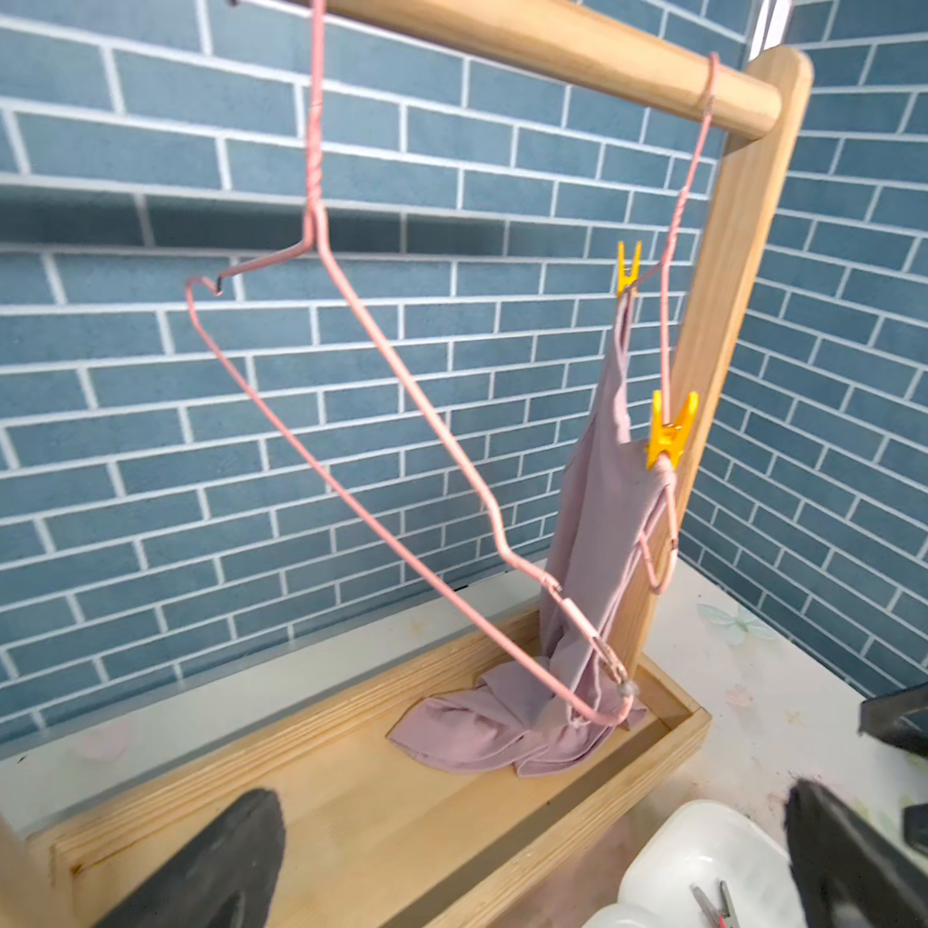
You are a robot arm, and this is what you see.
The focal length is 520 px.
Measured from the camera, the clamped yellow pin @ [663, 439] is 28.5 cm away.
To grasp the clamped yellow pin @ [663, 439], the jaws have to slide right.
